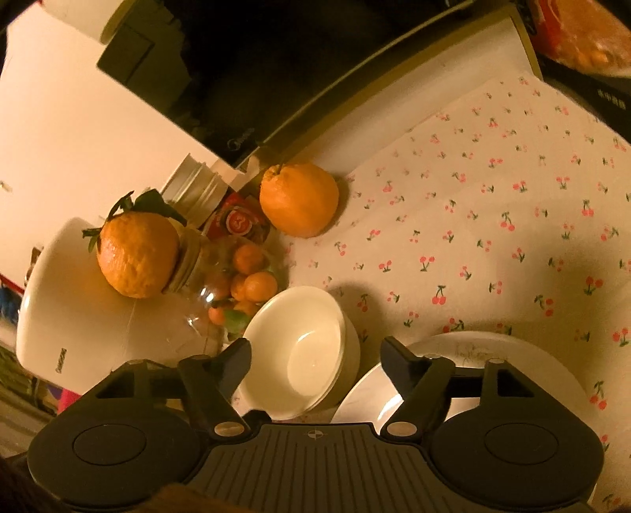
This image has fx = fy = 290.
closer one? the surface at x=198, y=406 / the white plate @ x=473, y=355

The surface at x=198, y=406

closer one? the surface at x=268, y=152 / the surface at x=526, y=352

The surface at x=526, y=352

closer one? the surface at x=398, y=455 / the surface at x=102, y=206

The surface at x=398, y=455

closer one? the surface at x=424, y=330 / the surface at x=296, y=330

The surface at x=424, y=330

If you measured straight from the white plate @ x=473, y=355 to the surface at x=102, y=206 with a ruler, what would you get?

About 70.4 centimetres

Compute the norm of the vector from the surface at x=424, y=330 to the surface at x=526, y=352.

About 10.0 centimetres

